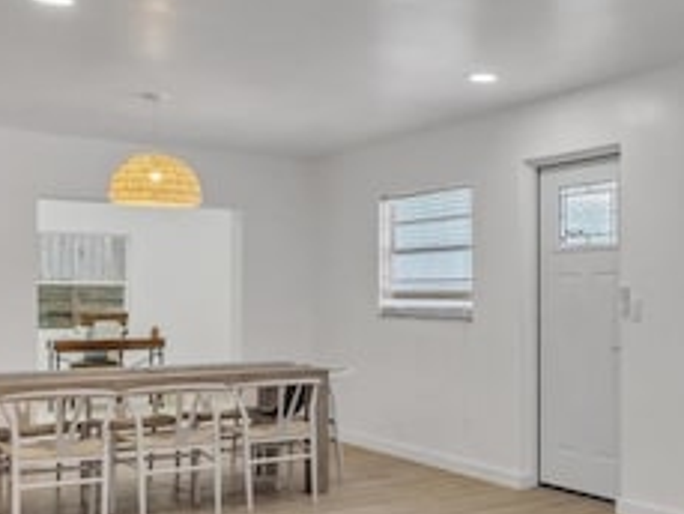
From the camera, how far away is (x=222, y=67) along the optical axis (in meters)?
5.31

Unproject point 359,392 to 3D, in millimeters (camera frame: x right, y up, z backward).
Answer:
(184, -1130, -7825)

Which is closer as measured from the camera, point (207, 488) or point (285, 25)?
point (285, 25)

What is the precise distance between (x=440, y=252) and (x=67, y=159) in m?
2.89

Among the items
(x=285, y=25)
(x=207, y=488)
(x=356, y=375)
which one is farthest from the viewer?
(x=356, y=375)

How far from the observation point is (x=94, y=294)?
1111 cm

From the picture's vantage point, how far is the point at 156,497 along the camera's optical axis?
604 cm

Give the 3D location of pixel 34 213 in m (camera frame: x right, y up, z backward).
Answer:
(-2.12, 0.29, -7.60)

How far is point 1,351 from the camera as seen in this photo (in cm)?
748

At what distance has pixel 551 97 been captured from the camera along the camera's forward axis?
5573 millimetres

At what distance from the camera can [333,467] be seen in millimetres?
6573

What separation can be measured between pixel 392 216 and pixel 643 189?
2.92m

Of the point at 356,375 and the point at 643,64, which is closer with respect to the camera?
the point at 643,64

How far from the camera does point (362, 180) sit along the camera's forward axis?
785 cm

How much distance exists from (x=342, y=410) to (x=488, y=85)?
12.2 feet

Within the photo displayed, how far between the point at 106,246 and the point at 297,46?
681 centimetres

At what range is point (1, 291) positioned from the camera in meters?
7.48

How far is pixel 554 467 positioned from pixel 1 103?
4143 millimetres

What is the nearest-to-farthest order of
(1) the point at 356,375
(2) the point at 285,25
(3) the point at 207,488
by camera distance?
(2) the point at 285,25 → (3) the point at 207,488 → (1) the point at 356,375

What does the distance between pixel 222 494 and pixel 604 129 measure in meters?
3.18

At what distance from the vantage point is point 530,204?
19.2 feet

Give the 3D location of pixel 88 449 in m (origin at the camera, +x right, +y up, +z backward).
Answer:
(-1.27, -1.03, -5.36)
